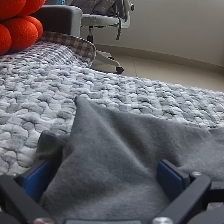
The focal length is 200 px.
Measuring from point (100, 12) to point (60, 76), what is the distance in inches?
51.13

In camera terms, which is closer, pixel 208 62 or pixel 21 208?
pixel 21 208

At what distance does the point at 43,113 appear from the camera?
230 mm

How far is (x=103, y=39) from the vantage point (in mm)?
2186

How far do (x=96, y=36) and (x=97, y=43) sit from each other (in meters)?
0.085

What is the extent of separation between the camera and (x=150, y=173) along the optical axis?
141 mm

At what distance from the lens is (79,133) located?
14.8 centimetres

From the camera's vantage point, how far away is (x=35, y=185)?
108mm

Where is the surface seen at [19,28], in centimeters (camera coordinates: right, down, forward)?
(-26.6, -24.6, 51.6)

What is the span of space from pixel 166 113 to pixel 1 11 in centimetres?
50.1

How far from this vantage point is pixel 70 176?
0.395 feet

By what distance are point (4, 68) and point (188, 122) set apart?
1.204 ft

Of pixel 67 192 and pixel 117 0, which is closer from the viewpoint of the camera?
pixel 67 192

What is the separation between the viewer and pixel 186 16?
201.8cm

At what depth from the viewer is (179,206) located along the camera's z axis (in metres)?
0.073

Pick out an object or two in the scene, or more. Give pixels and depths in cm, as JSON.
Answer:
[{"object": "grey garment", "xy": [132, 141], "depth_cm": 16.7}]

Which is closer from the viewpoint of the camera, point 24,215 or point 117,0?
point 24,215

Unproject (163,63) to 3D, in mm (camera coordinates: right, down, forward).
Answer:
(578, -542, 2187)
